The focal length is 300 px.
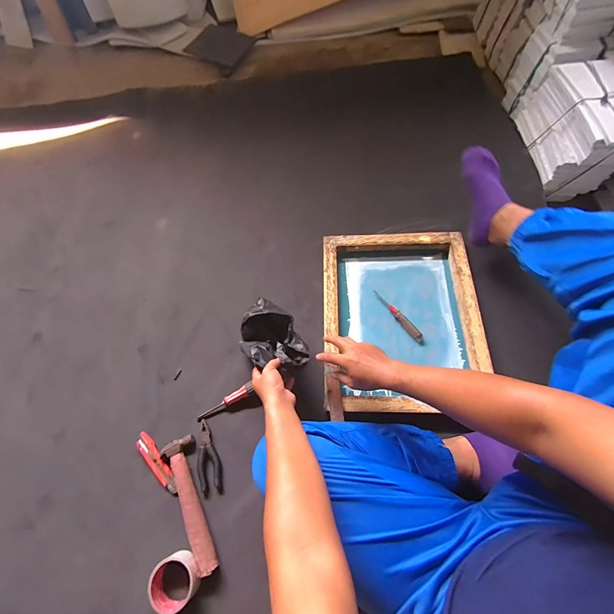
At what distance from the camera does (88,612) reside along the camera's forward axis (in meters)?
0.555

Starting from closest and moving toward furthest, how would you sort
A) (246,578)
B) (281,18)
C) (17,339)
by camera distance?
(246,578), (17,339), (281,18)

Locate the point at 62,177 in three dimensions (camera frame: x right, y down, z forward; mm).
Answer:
(-839, -442, 1035)

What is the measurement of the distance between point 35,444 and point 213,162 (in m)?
0.977

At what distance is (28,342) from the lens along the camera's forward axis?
827 millimetres

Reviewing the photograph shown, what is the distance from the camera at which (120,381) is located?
0.767 m

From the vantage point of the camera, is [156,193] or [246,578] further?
[156,193]

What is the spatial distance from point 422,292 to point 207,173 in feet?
2.733

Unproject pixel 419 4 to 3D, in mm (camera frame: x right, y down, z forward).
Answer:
(419, -1130, 1166)

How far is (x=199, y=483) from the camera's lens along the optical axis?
2.124 feet

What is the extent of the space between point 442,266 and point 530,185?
0.342 m

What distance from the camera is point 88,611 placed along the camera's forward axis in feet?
1.825

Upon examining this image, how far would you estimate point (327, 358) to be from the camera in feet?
2.037

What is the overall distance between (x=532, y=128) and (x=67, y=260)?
55.64 inches

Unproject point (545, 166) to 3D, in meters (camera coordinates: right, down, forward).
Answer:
(0.641, -0.377, 0.834)

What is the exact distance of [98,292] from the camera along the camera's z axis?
0.870 meters

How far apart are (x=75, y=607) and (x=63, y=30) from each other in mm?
2027

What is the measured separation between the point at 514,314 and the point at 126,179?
3.998 feet

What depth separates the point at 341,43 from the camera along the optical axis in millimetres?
1244

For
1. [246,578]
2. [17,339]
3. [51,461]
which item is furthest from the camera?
[17,339]

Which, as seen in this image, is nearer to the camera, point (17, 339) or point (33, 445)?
point (33, 445)

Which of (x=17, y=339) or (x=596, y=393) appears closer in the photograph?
(x=596, y=393)

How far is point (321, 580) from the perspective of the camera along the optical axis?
318 mm
